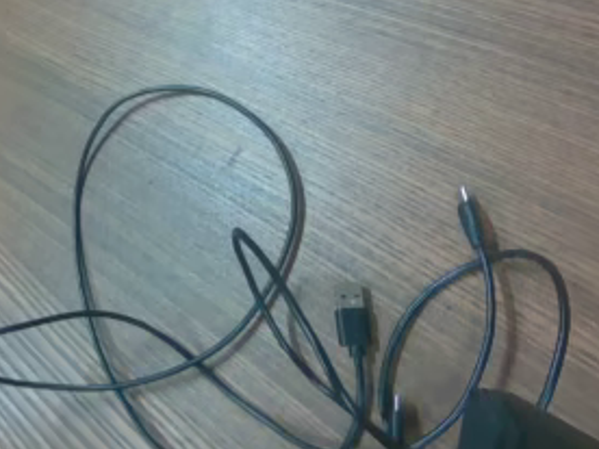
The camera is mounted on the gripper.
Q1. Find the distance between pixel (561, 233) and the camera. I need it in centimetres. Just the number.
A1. 32.7

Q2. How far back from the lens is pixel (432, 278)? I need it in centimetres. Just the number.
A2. 34.2

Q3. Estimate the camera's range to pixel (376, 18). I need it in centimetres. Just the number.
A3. 38.1

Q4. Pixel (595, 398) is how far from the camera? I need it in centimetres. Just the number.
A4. 31.1

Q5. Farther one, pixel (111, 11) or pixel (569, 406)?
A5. pixel (111, 11)

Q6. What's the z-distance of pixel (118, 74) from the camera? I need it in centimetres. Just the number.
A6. 44.0

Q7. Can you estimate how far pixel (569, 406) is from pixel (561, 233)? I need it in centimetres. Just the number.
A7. 7.0

